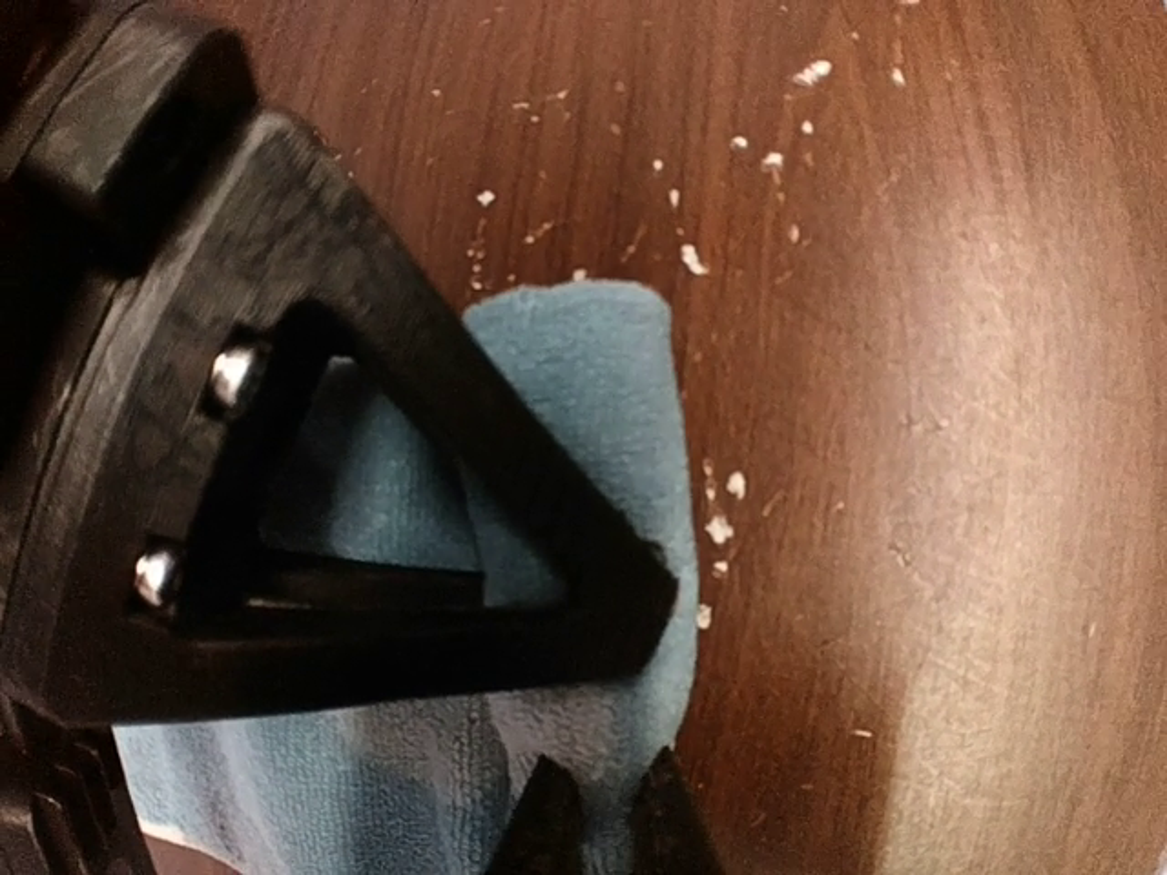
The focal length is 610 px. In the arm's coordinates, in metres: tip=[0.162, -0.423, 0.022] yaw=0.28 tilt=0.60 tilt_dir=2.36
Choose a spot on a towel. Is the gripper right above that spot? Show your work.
Towel: pixel (394, 784)
Going straight down, the gripper lands at: (625, 750)
Offset right in the picture: about -0.044 m
Offset up in the picture: about -0.012 m
Picture right, in the arm's axes = (cos(yaw), sin(yaw)) = (cos(0.28), sin(0.28)) = (0.961, 0.276)
Picture up, in the arm's axes = (-sin(yaw), cos(yaw)) = (-0.276, 0.961)
Move = offset right * picture right + offset up * picture up = -0.044 * (0.961, 0.276) + (-0.012) * (-0.276, 0.961) = (-0.039, -0.024) m
New position = tip + move = (0.162, -0.423) + (-0.039, -0.024) = (0.123, -0.447) m
Length of the move = sqrt((-0.039)^2 + (-0.024)^2) = 0.046 m
Lined up (within 0.02 m)? 0.046 >= 0.02, so no
